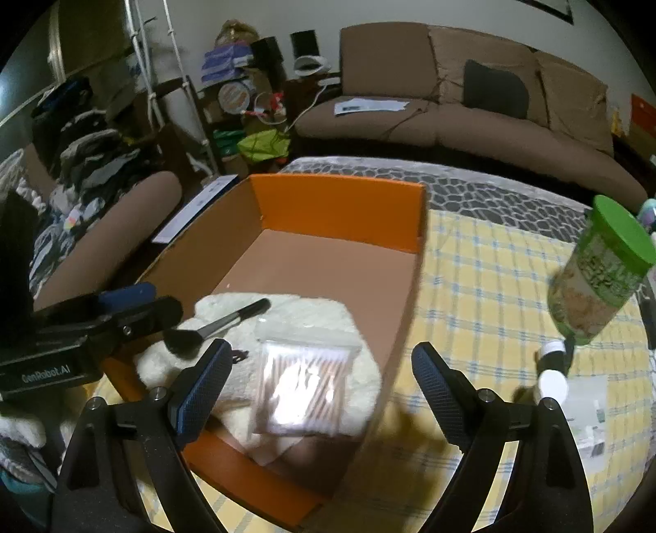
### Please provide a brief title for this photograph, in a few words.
Robotic Grippers at a Living Room Table

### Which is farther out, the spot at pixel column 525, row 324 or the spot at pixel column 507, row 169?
the spot at pixel column 507, row 169

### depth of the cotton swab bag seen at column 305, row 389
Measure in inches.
6.4 inches

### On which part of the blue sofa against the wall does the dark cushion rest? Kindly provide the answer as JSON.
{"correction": "The sofa against the wall is brown, not blue.", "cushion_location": "against the backrest"}

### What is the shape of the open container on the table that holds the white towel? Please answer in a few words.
Rectangular, with raised sides

